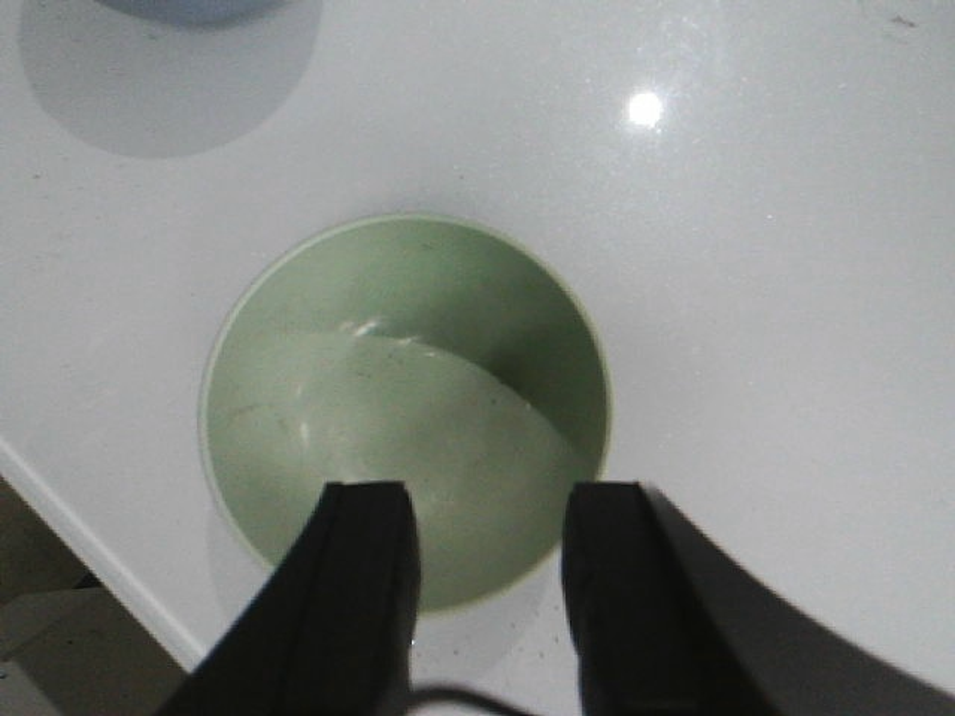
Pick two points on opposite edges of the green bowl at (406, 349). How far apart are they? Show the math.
Real size: about 12.5 cm
Edge pixels: (215, 347), (599, 462)
Size in pixels = sqrt((599 - 215)^2 + (462 - 347)^2) = 401 px
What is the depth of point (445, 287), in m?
0.262
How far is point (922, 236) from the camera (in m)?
0.305
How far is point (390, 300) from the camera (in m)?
0.269
